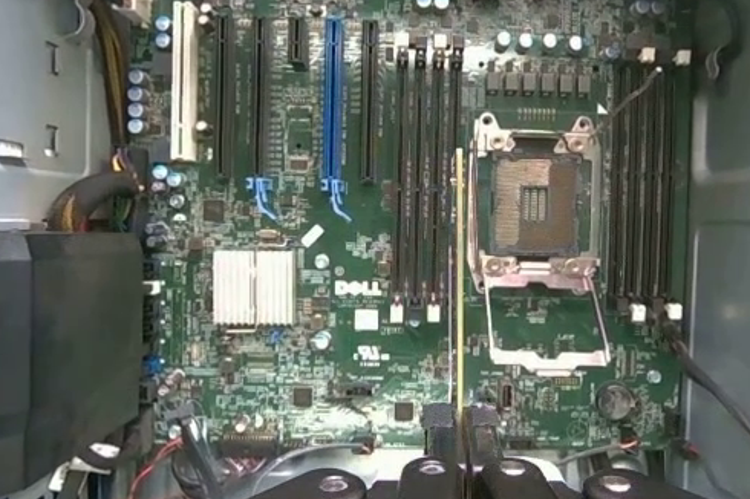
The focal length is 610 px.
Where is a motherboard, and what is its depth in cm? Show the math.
Pixel: (418, 147)
Endpoints: (152, 198), (684, 187)
Apparent size = sqrt((684 - 152)^2 + (198 - 187)^2) = 532 px
Physical size: about 30.8 cm
Depth = focal length * physical size / apparent size = 610 * 30.8 / 532 = 35.3 cm
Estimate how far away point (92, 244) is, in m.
0.271
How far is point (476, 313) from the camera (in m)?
0.352
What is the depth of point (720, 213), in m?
0.325
